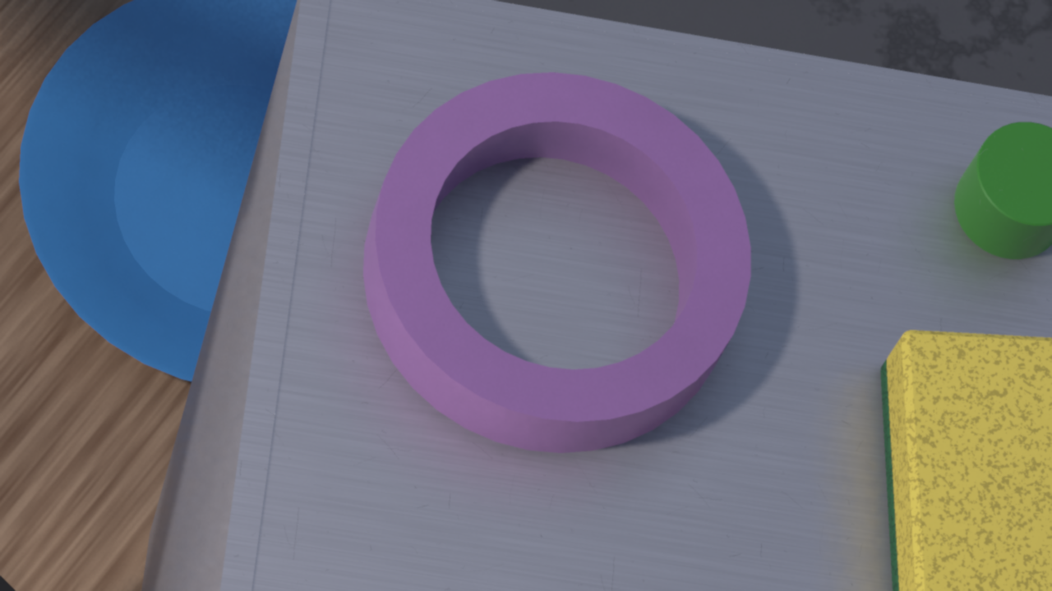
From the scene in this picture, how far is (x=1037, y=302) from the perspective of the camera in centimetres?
120.4

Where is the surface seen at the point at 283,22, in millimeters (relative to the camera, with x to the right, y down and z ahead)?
(-100, -113, 1710)

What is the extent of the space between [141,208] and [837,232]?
21.19 inches

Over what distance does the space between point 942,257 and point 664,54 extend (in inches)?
3.97

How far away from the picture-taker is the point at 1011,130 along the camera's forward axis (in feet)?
3.92

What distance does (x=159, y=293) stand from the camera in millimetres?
1664

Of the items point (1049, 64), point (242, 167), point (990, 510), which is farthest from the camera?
point (1049, 64)

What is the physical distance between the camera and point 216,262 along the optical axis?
1676 mm

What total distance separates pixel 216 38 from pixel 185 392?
0.505 feet

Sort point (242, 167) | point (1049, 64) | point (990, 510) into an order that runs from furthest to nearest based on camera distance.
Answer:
point (1049, 64) > point (242, 167) > point (990, 510)

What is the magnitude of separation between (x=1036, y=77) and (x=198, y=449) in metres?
1.45

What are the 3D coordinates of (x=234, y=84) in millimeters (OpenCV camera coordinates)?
(-120, -87, 1709)

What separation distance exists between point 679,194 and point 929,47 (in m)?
1.57

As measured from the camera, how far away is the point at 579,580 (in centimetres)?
114.4

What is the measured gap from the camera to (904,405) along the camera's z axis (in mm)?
1157

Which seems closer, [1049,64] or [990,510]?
[990,510]

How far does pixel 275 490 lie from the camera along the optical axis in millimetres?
1138

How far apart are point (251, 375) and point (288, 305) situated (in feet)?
0.08

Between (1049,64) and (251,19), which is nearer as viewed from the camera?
(251,19)

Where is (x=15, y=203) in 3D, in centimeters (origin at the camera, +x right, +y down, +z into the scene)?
(-20.7, -3.7, 167.5)

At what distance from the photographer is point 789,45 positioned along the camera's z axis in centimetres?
270.4

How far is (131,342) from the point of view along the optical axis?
163.7 cm
